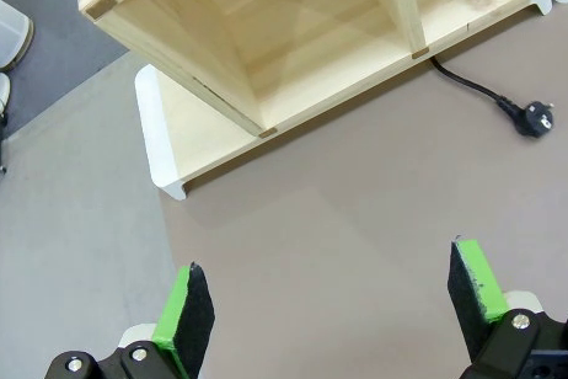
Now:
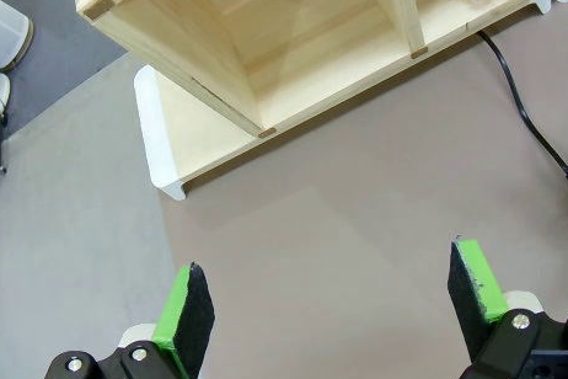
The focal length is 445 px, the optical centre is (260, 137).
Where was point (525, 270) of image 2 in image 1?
[526, 270]
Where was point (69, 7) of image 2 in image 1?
[70, 7]
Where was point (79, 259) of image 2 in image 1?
[79, 258]
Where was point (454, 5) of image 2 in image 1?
[455, 6]
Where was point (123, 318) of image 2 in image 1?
[123, 318]
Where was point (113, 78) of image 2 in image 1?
[113, 77]
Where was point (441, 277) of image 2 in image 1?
[442, 277]
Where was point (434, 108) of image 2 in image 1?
[435, 109]
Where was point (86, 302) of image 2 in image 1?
[86, 301]
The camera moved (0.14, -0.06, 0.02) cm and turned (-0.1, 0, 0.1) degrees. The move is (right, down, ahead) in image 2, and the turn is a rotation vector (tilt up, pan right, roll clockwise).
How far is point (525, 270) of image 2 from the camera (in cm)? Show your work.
In image 1: (526, 270)
Lens distortion: too large to triangulate
Estimated depth ≈ 39.2 cm
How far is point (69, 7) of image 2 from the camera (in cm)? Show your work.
In image 1: (70, 7)
Lens distortion: too large to triangulate
Estimated depth ≈ 219.6 cm
